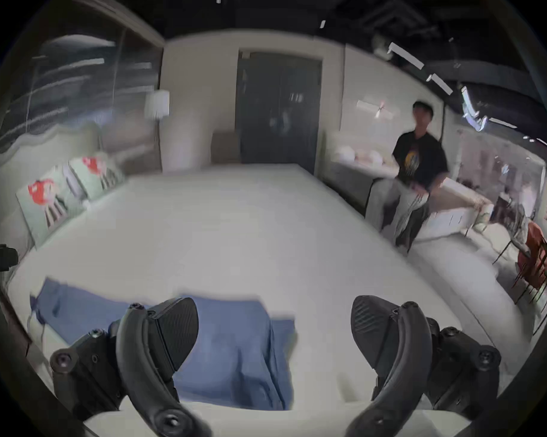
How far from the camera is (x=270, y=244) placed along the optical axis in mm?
436

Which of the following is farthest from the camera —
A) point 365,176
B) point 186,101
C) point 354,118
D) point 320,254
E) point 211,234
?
point 354,118

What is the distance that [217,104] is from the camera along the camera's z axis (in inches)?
89.26

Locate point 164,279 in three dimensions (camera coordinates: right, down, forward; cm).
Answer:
(-23.0, 12.9, 29.8)

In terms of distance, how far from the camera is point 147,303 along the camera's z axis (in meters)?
0.238

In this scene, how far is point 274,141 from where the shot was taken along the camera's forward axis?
2.726 metres

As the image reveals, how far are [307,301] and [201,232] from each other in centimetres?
34.6

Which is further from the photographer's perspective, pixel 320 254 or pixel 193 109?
pixel 193 109

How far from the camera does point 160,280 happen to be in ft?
0.964

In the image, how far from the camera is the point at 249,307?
263 mm

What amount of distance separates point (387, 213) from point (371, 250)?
1.161m

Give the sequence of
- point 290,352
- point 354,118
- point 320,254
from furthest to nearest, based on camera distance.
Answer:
point 354,118
point 320,254
point 290,352

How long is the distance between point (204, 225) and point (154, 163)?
8.566ft

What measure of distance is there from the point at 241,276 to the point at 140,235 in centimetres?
37.1

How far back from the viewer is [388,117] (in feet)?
8.605

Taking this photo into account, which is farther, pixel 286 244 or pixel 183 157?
pixel 183 157

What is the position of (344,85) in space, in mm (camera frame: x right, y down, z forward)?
(1278, -2451, 2303)

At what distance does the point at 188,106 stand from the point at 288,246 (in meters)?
2.975

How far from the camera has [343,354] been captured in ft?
0.622

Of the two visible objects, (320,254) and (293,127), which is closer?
(320,254)

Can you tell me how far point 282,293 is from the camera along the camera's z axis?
299 millimetres

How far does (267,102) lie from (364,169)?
6.183 ft

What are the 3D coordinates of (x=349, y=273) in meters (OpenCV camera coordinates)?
(0.171, 0.124, 0.345)
